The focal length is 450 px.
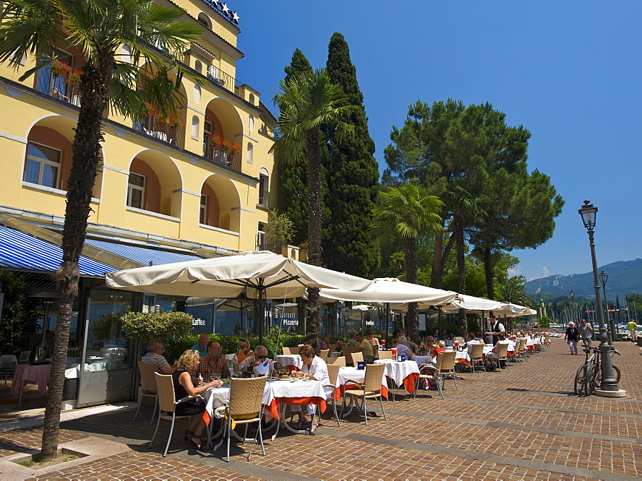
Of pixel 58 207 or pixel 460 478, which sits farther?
pixel 58 207

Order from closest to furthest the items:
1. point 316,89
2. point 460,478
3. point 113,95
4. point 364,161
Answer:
point 460,478 → point 113,95 → point 316,89 → point 364,161

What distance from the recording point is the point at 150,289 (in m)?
9.44

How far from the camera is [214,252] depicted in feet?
60.1

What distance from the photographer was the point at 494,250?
33796 mm

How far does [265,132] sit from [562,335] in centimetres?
5444

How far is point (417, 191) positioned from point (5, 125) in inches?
578

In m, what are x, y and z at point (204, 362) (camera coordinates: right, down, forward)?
(-1.74, 1.83, 6.87)

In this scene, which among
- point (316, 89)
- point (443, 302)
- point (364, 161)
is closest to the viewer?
point (443, 302)

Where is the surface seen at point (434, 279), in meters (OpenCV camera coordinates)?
(6.04, 2.06, 24.13)

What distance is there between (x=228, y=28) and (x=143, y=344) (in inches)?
744

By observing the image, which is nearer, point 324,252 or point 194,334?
point 194,334

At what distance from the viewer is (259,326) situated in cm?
947

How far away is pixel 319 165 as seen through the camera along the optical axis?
13.4 metres

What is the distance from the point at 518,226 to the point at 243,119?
668 inches

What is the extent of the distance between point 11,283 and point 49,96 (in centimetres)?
633

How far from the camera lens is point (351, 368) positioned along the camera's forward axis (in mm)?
8459

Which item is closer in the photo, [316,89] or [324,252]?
[316,89]

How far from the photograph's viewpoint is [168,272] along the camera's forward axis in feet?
24.5

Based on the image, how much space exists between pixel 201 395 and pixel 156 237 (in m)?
11.5

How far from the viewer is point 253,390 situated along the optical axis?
570 cm

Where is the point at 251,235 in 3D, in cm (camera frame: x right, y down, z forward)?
(-326, -26, 2135)

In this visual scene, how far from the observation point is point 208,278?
23.7 ft
